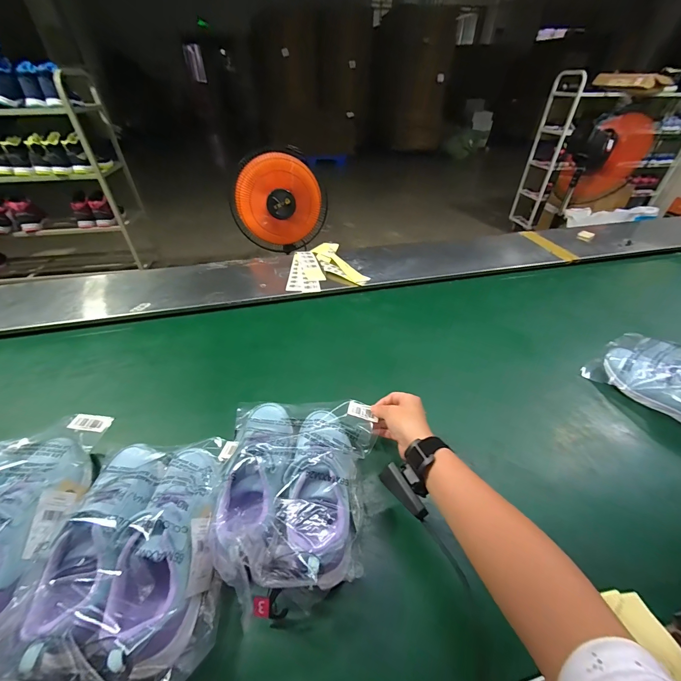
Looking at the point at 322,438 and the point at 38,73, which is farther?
the point at 38,73

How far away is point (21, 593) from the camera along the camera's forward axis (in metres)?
0.322

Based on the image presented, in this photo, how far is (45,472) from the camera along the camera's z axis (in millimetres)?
422

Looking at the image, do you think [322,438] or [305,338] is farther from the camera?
[305,338]

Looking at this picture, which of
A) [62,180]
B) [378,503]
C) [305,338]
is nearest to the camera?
[378,503]

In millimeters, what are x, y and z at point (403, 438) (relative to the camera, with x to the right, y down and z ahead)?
(84, 131, 417)

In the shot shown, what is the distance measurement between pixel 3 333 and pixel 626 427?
4.474 ft

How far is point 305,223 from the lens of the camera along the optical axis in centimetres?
109.9

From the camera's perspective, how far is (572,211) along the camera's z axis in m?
1.606

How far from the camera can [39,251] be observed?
1895 mm

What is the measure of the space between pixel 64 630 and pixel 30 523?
15.1cm

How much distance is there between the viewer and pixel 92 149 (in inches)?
52.38

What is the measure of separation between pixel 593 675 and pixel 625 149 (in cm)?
210.3

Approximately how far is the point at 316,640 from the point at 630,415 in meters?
0.652

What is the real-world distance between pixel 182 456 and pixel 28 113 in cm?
163.0

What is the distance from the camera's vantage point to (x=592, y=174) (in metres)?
1.621

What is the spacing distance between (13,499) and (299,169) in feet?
3.284

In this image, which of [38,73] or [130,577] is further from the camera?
[38,73]

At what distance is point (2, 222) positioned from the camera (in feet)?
4.778

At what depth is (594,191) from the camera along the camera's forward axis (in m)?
1.654

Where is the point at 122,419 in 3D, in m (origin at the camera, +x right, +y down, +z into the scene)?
(-0.412, 0.149, 0.590)

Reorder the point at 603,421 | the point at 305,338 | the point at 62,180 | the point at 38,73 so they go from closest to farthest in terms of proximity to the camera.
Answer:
the point at 603,421 < the point at 305,338 < the point at 38,73 < the point at 62,180

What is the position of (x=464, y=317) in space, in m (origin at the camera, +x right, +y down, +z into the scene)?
(0.357, -0.066, 0.899)
